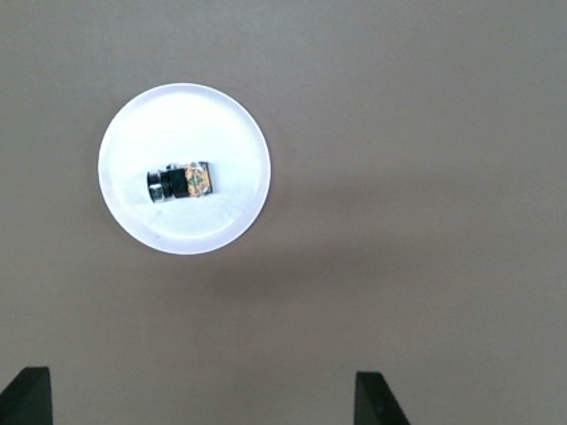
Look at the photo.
Question: From where this photo was taken, how far away is point (398, 365)?
A. 1.187m
B. 0.630m
Answer: B

Question: Find the distance between point (216, 227) and the camera.
A. 1.429m
B. 0.574m
C. 0.364m
D. 0.906m
Answer: B

Question: Report the depth value at point (166, 221).
A. 0.969m
B. 1.645m
C. 0.336m
D. 0.571m
Answer: D

